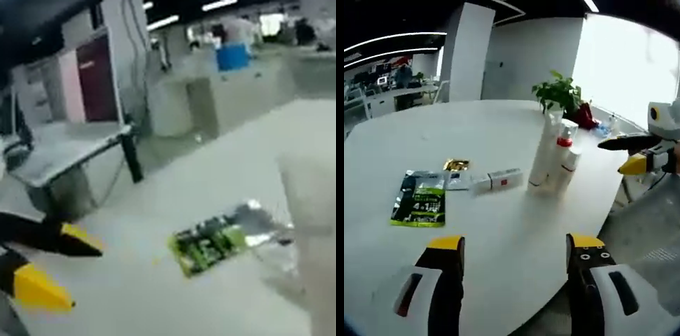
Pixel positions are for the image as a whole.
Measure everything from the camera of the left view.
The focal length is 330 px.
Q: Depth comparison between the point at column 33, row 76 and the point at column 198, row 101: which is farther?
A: point at column 33, row 76
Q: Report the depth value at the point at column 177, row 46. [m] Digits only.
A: 5.36
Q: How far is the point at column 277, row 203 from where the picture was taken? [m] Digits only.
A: 0.51
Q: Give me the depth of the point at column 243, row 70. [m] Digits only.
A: 2.94
